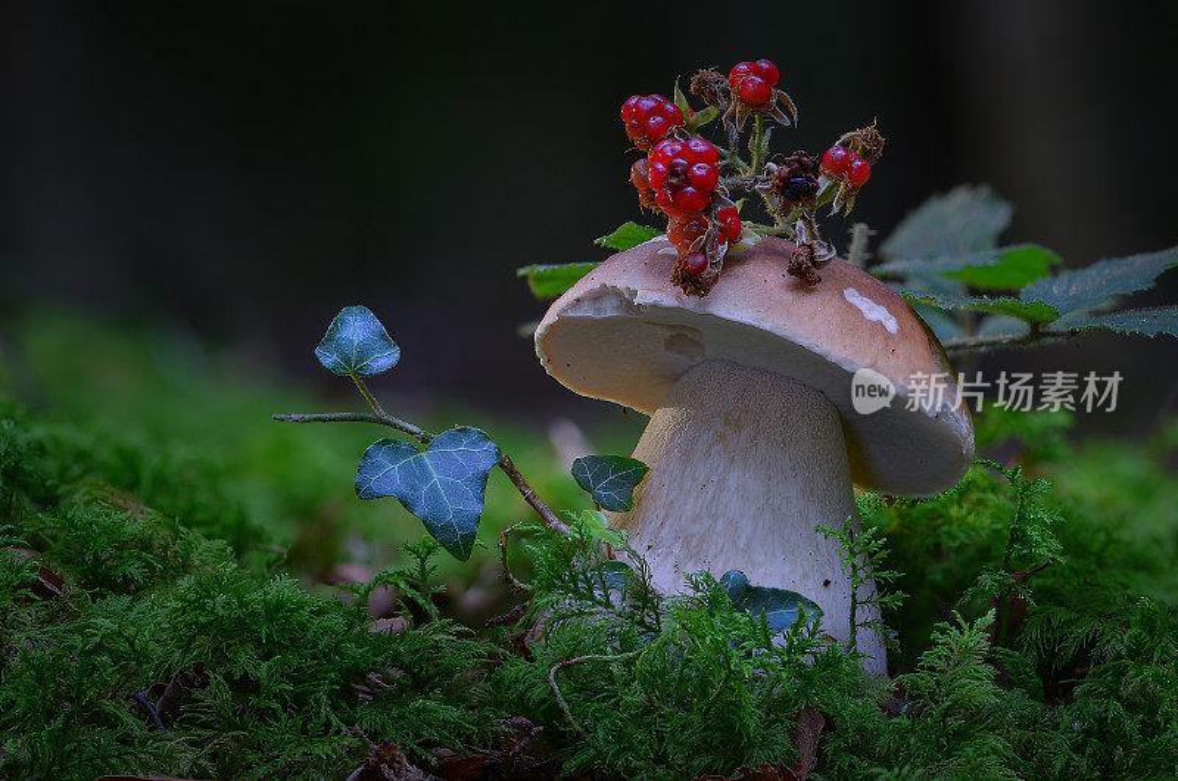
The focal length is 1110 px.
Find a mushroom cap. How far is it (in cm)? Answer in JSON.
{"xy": [778, 338], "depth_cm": 27.4}
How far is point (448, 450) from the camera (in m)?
0.273
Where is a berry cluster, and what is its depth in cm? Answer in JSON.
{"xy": [719, 174], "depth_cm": 27.6}
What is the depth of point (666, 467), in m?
0.302
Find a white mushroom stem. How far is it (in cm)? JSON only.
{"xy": [750, 491], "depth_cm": 29.2}
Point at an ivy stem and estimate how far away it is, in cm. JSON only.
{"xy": [424, 439], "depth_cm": 27.8}
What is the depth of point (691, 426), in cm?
30.5
